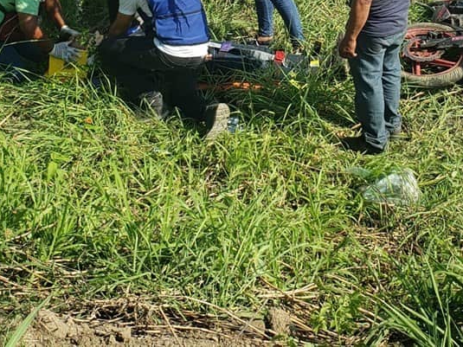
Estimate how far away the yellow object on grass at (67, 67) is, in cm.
475.4
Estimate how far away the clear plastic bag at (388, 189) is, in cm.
391.2
